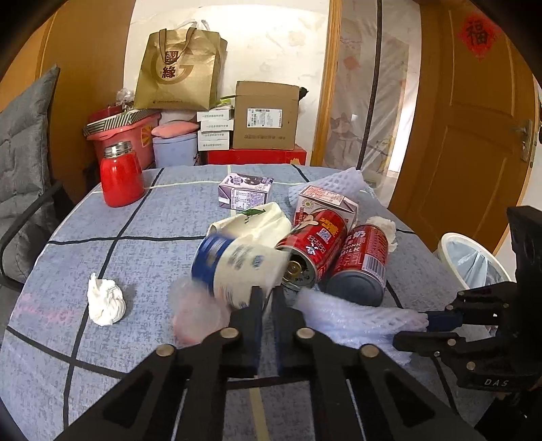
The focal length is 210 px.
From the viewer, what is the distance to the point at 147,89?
49.6 cm

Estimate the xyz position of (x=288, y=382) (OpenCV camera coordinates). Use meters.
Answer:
(0.013, 0.099, 0.117)

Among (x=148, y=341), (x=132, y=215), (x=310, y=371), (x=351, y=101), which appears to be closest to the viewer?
(x=310, y=371)

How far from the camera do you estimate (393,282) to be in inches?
7.95

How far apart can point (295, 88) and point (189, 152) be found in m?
0.468

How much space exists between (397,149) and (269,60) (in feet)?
3.644

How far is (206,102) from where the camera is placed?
591 mm

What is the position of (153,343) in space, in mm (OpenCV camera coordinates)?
(-89, 82, 128)

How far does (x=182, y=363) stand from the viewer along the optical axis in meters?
0.062

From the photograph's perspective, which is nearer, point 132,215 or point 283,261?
point 283,261

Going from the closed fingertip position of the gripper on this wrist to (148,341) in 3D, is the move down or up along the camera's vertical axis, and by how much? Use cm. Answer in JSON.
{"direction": "down", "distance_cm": 4.7}

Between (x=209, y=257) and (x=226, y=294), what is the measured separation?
0.096ft

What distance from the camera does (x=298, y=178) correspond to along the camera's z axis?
417 millimetres

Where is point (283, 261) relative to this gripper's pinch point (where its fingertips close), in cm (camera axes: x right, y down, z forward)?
(1.0, -1.9, 0.4)

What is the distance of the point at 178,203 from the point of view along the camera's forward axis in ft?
0.979

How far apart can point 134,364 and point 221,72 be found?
38.81 inches

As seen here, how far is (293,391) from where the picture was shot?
111 mm

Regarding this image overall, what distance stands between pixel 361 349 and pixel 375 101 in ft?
4.851

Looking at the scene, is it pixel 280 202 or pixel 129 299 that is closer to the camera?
pixel 129 299

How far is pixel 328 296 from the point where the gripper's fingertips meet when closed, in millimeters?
49

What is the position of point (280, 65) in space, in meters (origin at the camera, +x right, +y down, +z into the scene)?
(0.052, -0.749, 0.684)

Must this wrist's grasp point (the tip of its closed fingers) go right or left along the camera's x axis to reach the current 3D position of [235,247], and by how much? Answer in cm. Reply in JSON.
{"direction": "left", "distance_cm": 2.3}

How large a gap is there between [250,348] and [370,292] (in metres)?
0.118

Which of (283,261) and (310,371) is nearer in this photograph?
(310,371)

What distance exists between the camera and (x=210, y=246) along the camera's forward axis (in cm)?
14.6

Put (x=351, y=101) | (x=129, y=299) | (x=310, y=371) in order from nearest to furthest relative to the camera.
(x=310, y=371) → (x=129, y=299) → (x=351, y=101)

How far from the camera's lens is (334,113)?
1.065 meters
